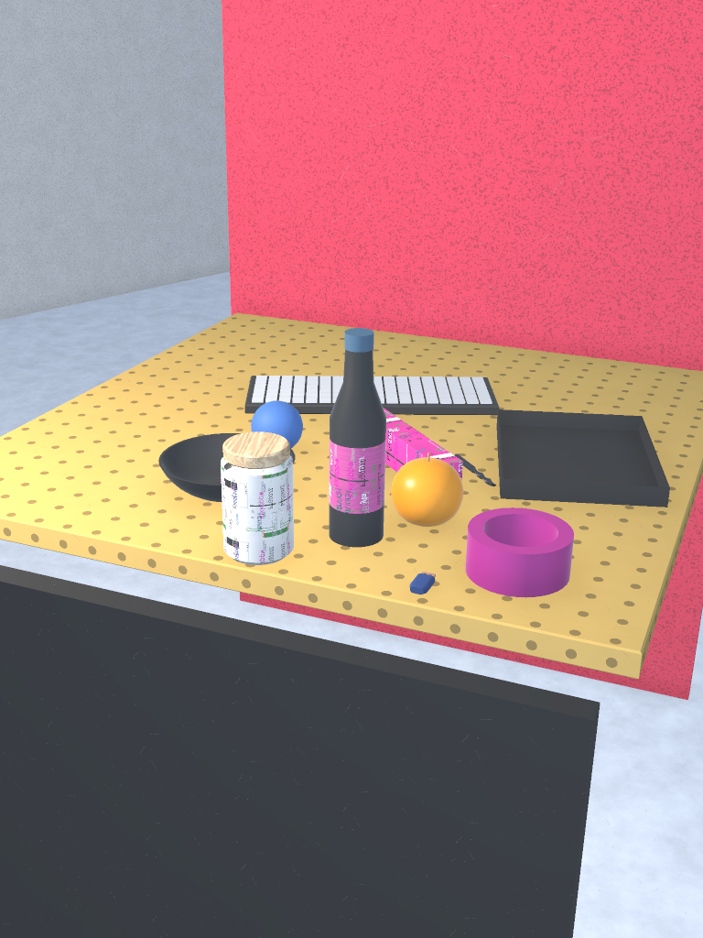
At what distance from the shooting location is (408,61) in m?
1.800

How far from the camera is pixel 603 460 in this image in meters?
1.449

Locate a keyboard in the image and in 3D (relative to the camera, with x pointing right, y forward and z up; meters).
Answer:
(389, 389), at (0.055, 1.649, 0.115)

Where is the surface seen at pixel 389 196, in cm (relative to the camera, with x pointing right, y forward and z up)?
(6.3, 189.3, 45.4)

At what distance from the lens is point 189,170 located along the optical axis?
4651 mm

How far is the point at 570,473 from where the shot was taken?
1410mm

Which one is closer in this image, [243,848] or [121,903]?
[243,848]

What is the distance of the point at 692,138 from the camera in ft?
5.521

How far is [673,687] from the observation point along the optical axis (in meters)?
2.023

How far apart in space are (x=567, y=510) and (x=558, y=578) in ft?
0.645

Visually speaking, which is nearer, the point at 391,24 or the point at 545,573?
the point at 545,573

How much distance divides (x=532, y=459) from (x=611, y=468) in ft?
0.324

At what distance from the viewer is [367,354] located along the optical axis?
1.158m

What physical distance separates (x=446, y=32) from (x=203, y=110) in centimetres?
305.5

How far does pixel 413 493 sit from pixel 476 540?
12.2 centimetres

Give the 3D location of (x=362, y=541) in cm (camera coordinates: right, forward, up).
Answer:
(1.1, 122.2, -7.8)

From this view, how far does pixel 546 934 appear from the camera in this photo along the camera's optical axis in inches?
28.94
